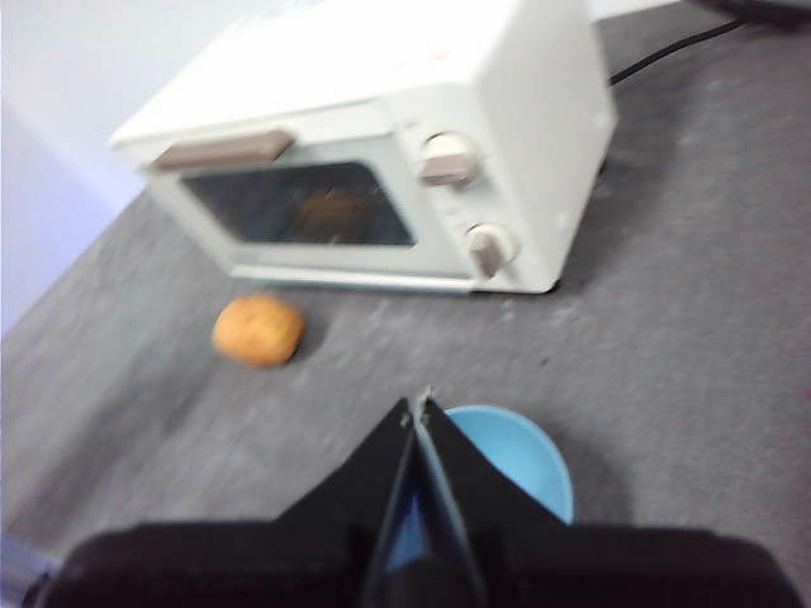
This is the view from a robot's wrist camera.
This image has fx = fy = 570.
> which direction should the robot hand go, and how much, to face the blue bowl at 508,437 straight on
0.056 m right, 0.128 m down
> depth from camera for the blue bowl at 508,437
~0.344 m
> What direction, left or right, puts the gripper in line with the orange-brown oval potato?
Left
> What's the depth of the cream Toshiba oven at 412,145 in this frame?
~0.351 m
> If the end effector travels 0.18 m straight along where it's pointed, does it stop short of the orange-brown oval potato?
Yes
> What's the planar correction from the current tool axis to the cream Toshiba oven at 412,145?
0.001 m left, 0.035 m up
